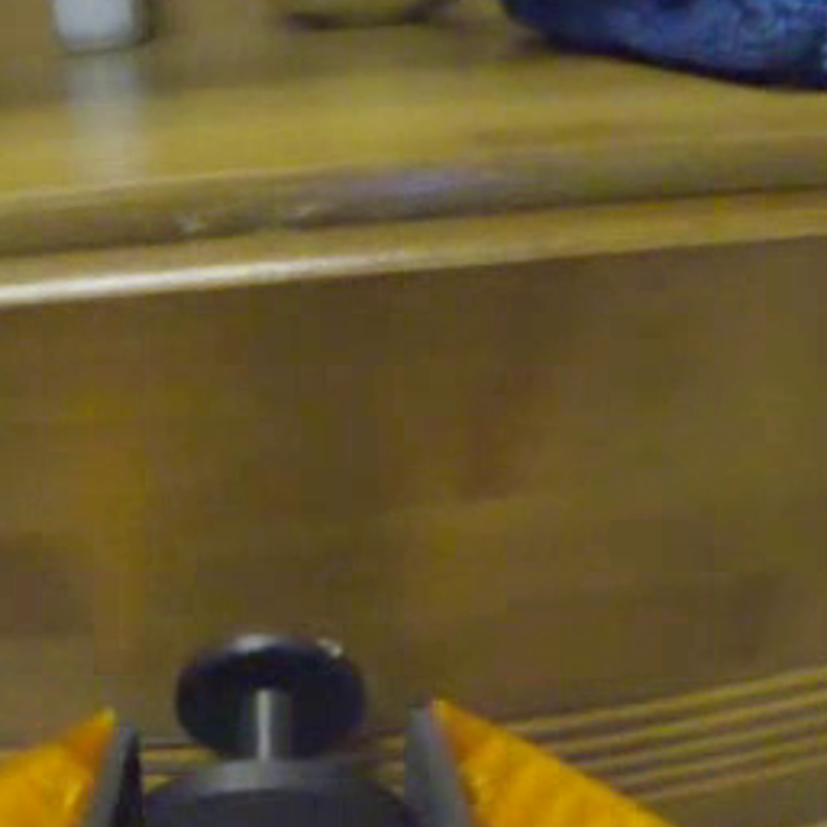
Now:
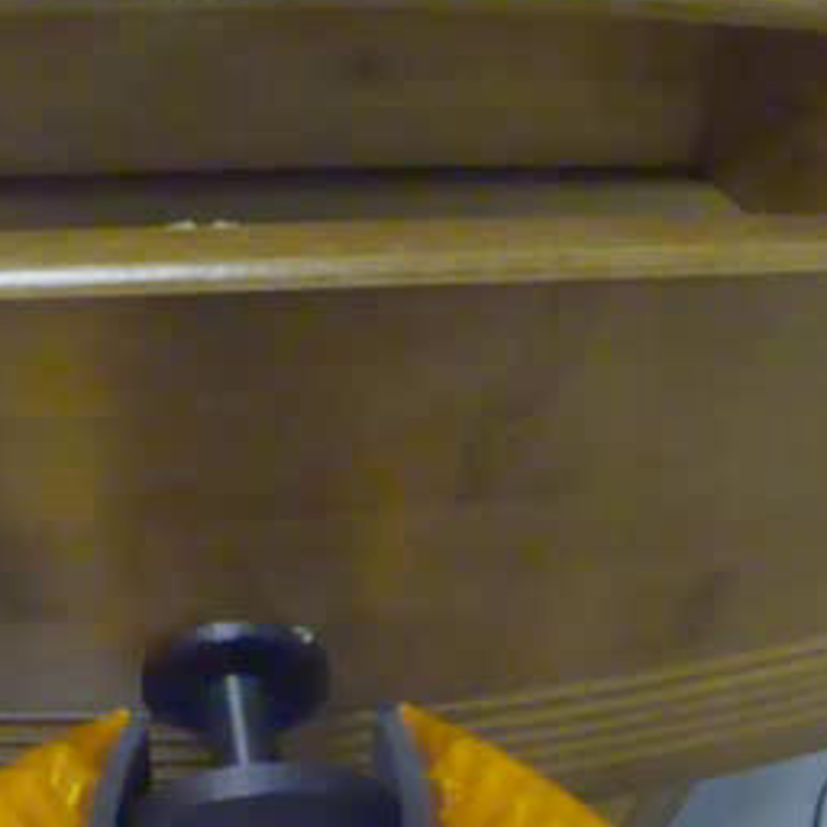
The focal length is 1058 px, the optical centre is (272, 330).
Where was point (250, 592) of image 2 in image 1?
moved
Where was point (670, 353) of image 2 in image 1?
moved
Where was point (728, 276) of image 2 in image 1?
moved
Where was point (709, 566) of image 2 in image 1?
moved
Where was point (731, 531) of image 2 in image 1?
moved
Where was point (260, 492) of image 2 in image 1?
moved
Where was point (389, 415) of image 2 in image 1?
moved
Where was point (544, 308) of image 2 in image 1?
moved
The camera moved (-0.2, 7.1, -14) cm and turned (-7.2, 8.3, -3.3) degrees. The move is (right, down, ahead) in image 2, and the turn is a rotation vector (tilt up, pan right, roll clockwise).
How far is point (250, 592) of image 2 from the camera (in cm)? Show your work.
Match in image 1: it moved, so can't triangulate
Depth by eye ≈ 13.7 cm
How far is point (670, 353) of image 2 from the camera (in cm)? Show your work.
Match in image 1: it moved, so can't triangulate
Depth by eye ≈ 12.5 cm
